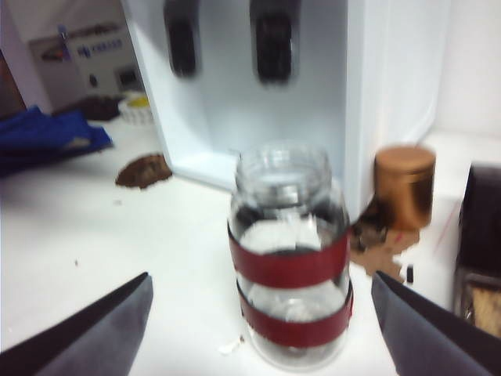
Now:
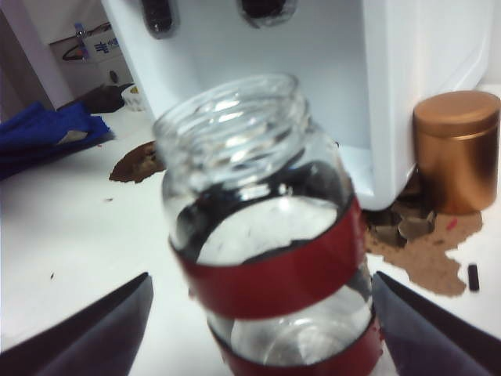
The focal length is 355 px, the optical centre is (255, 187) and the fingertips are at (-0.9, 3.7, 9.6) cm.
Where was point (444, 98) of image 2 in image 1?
[398, 149]
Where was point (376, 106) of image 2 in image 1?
[350, 151]
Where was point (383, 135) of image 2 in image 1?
[353, 171]
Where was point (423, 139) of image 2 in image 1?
[381, 176]
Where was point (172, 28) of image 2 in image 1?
[195, 74]
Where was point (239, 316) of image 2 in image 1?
[264, 284]
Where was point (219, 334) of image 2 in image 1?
[244, 294]
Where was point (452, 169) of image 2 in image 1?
[400, 199]
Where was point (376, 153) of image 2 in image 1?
[347, 183]
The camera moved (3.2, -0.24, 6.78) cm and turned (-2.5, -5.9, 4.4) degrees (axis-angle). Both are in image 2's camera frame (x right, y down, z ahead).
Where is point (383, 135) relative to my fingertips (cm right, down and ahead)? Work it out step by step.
Match in image 1: (353, 171)
Lens distortion: small
With the camera's turn undone = (353, 171) rotated by (2.5, 5.9, -4.4) degrees = (392, 145)
Shift in y = 145 − 135 = 10 px
Pixels from centre = 145 − 187 = -42 px
Depth = (focal length × move down − pixels from centre × move ahead) ÷ shift = (355 × (-0.24) − (-42) × 6.78) ÷ 10 = (-85.2 − (-284.76)) ÷ 10 = 199.56 ÷ 10 = 20.0 cm
Right of the camera = (x − centre x) × depth ÷ focal length = (383 − 255) × 20.0 ÷ 355 = 7.2 cm
Down from the camera = (y − centre y) × depth ÷ focal length = (135 − 187) × 20.0 ÷ 355 = -2.9 cm
Offset = (right, down, depth) − fingertips = (7.2, -2.9, 20.0) − (-0.9, 3.7, 9.6) = (8.1, -6.6, 10.4) cm
Between the fingers? no
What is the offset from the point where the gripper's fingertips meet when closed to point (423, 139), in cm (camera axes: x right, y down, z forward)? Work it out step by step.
Match in image 1: (381, 176)
Lens distortion: small
With the camera's turn undone = (381, 176) rotated by (2.5, 5.9, -4.4) degrees = (422, 148)
Shift in y = 148 − 139 = 9 px, too small to triangulate
Estimated depth ≈ 22.0 cm
Right of the camera = (x − centre x) × depth ÷ focal length = (423 − 255) × 22.0 ÷ 355 = 10.4 cm
Down from the camera = (y − centre y) × depth ÷ focal length = (139 − 187) × 22.0 ÷ 355 = -3.0 cm
Offset = (right, down, depth) − fingertips = (10.4, -3.0, 22.0) − (-0.9, 3.7, 9.6) = (11.3, -6.7, 12.4) cm
Between the fingers? no
